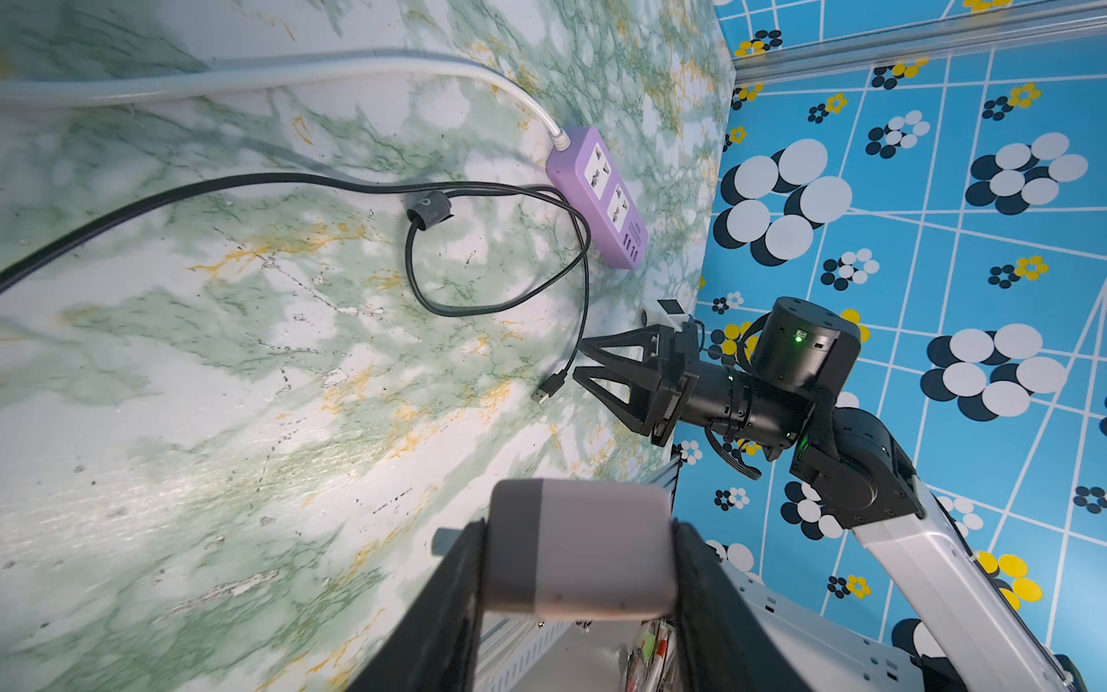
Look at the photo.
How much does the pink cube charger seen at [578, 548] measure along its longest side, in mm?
42 mm or so.

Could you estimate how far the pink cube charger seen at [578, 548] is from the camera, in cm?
Roughly 8.4 cm.

